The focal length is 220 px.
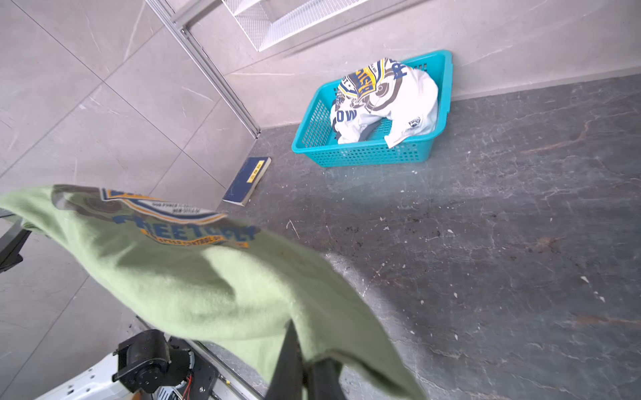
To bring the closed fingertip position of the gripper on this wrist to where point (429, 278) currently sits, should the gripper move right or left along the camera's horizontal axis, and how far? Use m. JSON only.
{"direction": "right", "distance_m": 0.205}

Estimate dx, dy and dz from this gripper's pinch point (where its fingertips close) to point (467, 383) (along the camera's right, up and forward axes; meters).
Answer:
(0.213, -0.180, 0.207)

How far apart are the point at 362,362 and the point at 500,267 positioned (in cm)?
39.2

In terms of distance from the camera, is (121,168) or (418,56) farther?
(121,168)

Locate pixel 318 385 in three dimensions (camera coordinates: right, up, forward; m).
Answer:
(0.002, -0.046, 0.060)

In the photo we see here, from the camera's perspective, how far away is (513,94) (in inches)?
19.85

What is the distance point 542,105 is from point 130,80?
40.04 inches

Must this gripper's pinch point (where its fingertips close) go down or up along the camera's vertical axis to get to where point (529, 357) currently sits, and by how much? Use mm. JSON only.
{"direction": "down", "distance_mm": 140}

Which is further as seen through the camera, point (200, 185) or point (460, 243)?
point (200, 185)

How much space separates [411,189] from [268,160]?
1.577ft

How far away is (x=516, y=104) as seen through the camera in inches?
19.16

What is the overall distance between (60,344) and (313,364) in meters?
0.844

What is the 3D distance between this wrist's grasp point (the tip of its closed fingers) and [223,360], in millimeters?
501

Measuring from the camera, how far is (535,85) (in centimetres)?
48.6

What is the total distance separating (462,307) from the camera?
347 mm

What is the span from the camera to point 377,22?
51.6 cm

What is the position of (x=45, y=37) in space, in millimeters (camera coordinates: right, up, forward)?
(-606, 349, 514)

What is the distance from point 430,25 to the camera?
482mm

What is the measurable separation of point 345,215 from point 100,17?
0.792 m

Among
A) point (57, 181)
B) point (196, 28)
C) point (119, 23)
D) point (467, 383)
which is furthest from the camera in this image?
point (196, 28)

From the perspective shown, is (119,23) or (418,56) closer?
(418,56)

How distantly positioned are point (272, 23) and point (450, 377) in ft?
2.554

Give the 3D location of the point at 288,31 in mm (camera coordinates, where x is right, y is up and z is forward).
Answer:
(-49, 366, 522)

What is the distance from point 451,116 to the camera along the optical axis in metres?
0.543

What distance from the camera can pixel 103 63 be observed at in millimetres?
594

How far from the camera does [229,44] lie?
0.718 metres

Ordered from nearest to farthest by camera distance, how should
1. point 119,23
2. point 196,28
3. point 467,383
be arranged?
point 467,383, point 119,23, point 196,28
